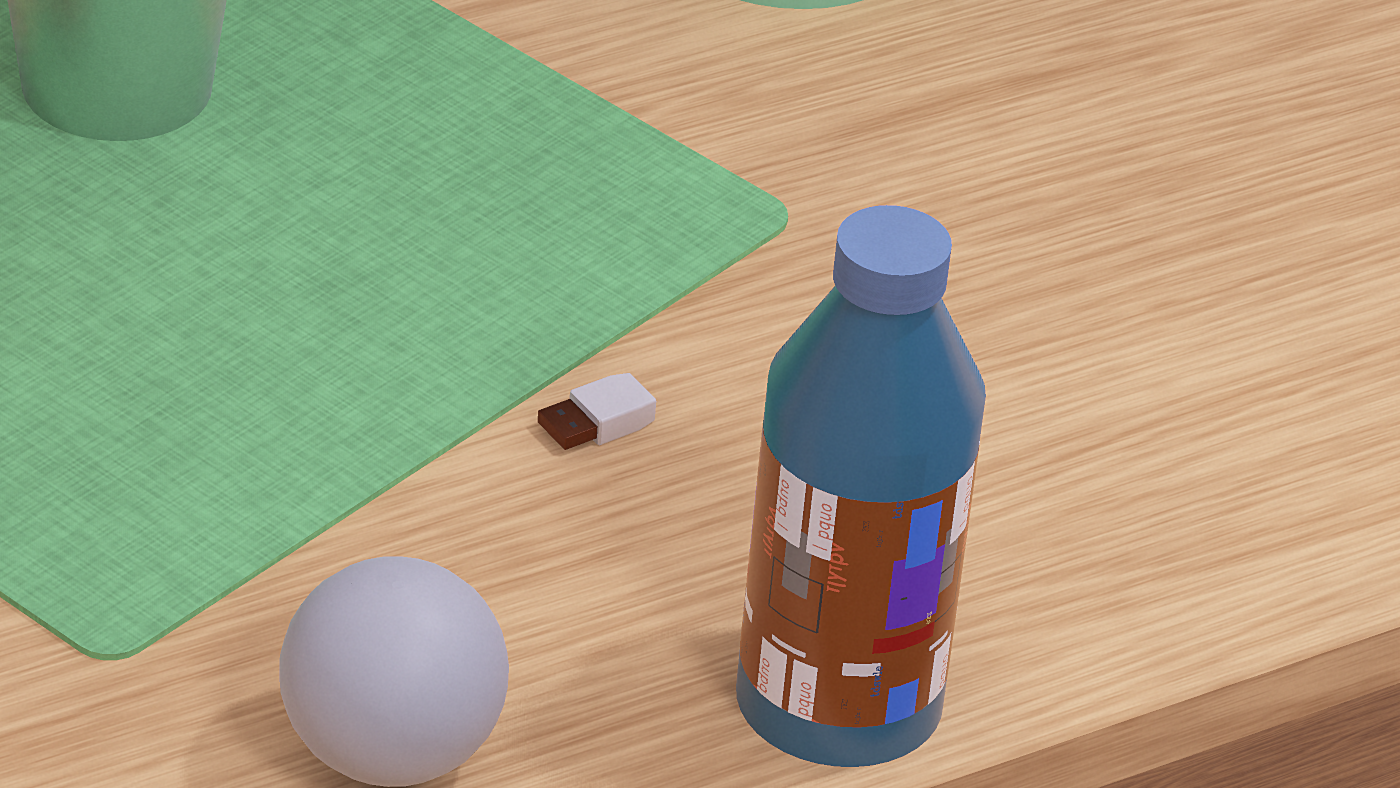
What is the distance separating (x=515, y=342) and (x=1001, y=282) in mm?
156

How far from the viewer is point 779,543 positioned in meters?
1.39

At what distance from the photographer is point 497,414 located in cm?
153.2

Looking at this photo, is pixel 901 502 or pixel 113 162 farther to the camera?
pixel 113 162

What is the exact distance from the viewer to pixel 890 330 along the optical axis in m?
1.35

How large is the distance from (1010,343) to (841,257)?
242 millimetres

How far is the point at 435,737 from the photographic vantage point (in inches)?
54.11

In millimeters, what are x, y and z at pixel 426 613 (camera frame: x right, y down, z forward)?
(-73, 58, 1374)

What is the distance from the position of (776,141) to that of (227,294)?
0.638 ft

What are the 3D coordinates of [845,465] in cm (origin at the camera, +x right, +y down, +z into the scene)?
(3.8, 1.9, 136.0)

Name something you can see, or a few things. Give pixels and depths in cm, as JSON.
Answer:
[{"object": "plug", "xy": [599, 412], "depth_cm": 152.3}]

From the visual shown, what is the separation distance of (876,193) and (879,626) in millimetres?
270

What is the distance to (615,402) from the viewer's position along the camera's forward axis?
1.53m

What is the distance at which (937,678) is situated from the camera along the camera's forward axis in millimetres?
1424

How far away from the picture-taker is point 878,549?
54.21 inches

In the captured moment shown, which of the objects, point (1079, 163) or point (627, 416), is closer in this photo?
point (627, 416)

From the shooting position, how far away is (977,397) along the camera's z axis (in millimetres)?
1372

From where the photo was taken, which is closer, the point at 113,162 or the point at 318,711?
the point at 318,711
